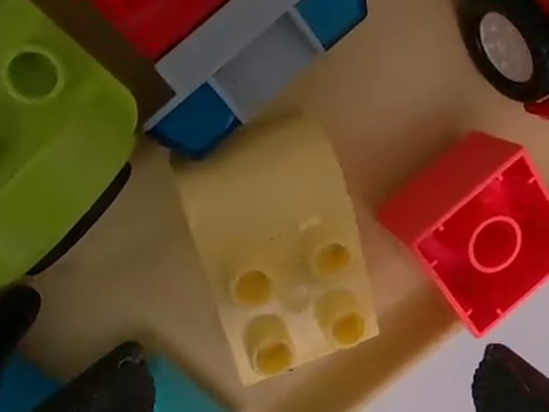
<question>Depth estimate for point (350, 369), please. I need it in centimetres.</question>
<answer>14.3 centimetres</answer>
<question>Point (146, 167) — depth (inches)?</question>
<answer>4.7 inches</answer>
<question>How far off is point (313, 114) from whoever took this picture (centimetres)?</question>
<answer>12.3 centimetres</answer>
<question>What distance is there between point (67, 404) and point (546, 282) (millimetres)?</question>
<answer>134 millimetres</answer>
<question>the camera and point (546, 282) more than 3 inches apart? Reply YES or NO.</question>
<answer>YES</answer>
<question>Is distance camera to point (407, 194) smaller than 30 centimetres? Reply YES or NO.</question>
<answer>YES</answer>
